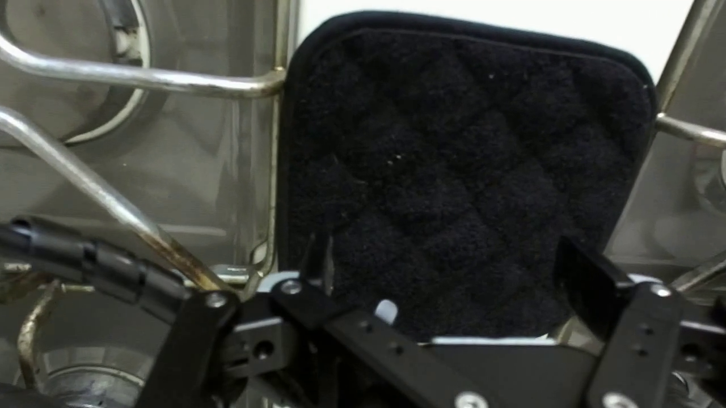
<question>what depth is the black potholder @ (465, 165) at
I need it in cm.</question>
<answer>18.7</answer>
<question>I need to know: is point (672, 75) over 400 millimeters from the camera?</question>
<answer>No</answer>
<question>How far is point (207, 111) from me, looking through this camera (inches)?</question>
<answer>7.6</answer>
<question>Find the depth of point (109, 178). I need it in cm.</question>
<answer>20.1</answer>
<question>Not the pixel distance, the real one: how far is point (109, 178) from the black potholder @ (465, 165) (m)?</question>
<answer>0.169</answer>
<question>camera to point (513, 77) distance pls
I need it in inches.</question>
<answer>6.8</answer>
